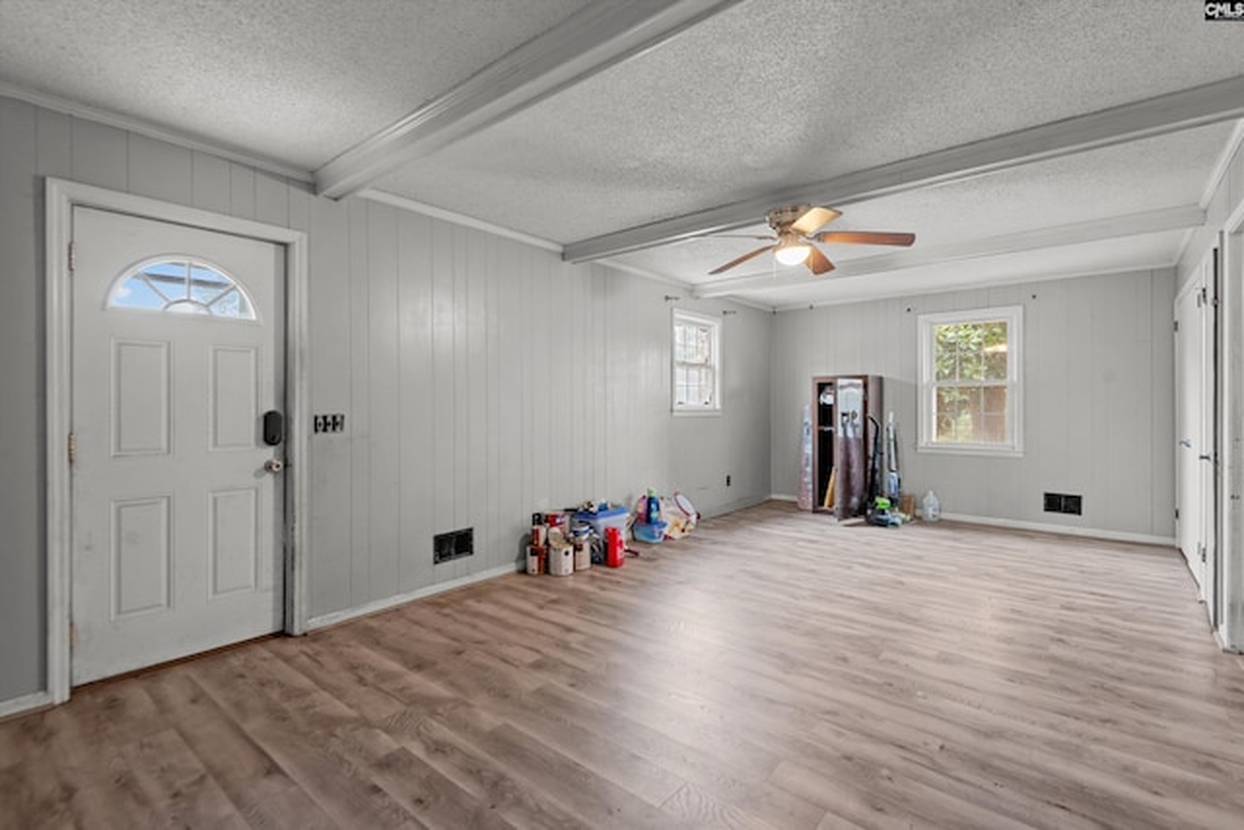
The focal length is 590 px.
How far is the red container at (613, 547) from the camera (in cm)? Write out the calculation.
Edges: (614, 526), (614, 568)
Actual size ≈ 32.4 cm
Apparent size = 568 − 526 = 42 px
Distance from the camera = focal length × actual size ÷ apparent size = 590 × 32.4 ÷ 42 = 455.1 cm
